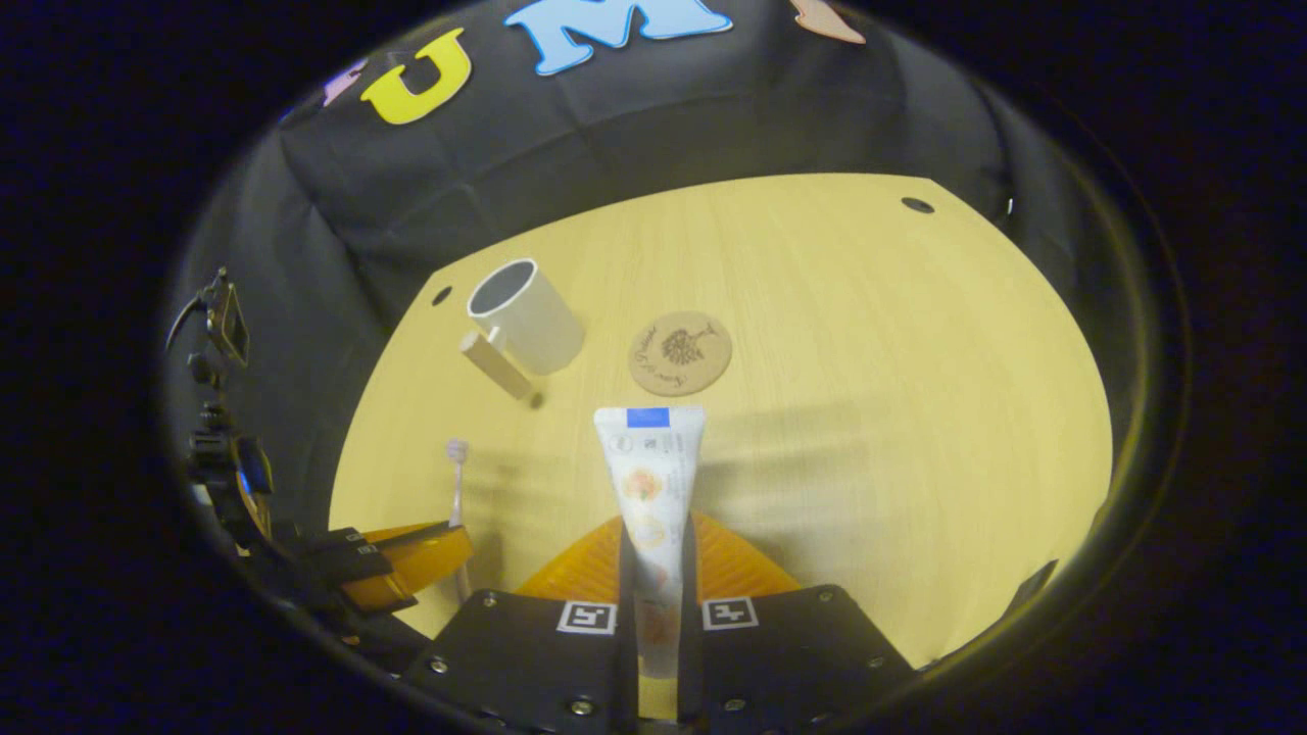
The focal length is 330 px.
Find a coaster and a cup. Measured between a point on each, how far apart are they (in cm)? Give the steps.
Coaster: pixel (682, 343), depth ≈ 28.6 cm
Cup: pixel (519, 309), depth ≈ 24.5 cm
Difference in the image plane ≈ 13.8 cm
Depth difference = 28.6 − 24.5 = 4.1 cm
Total distance = √(difference in the image plane² + depth difference²) = √(13.8² + 4.1²) = 14.4 cm
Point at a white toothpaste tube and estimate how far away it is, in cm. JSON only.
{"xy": [650, 437], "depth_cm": 10.8}
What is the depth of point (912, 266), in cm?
25.4
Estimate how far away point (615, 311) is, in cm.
34.1
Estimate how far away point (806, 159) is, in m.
0.398
